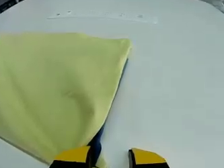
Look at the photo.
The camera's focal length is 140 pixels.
Who's farther from the camera here, point 15,83 or the blue strip at 97,141?
Point 15,83
How far does point 130,97 lie from the point of view of this shot?
16.1 centimetres
Depth of point 204,92 from the viewer?
16.6 centimetres
Where along the depth axis is point 1,33, counting from the camera?
30.6 centimetres
Can you see whether point 215,115 or point 29,154 is farther from the camera?
Point 215,115
Let me check the distance from point 15,83 to the blue strip at 97,141.
13.9 centimetres
Camera-to-point 38,91 range?
15.6 centimetres
I'd like to know the distance between point 215,115 and point 1,33.
52.0 centimetres
